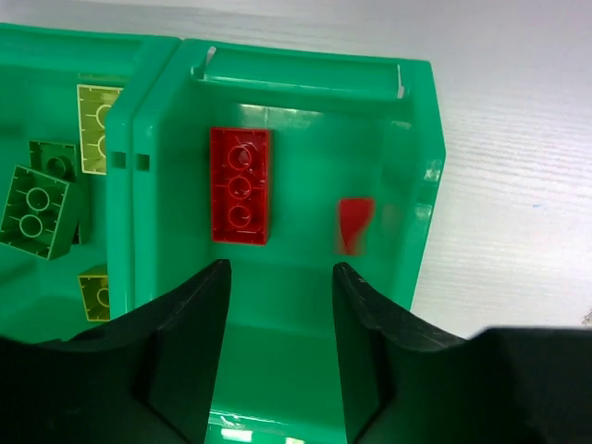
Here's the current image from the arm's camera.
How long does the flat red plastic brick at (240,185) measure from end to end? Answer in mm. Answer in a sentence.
The estimated length of the flat red plastic brick at (240,185) is 63mm.
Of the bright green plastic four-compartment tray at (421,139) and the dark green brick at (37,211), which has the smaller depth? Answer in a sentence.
Between the bright green plastic four-compartment tray at (421,139) and the dark green brick at (37,211), the one more in the foreground is the bright green plastic four-compartment tray.
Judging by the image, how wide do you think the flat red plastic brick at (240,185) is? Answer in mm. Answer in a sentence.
The estimated width of the flat red plastic brick at (240,185) is 32mm.
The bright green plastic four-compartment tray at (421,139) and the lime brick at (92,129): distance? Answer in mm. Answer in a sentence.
The direct distance between the bright green plastic four-compartment tray at (421,139) and the lime brick at (92,129) works out to 172mm.
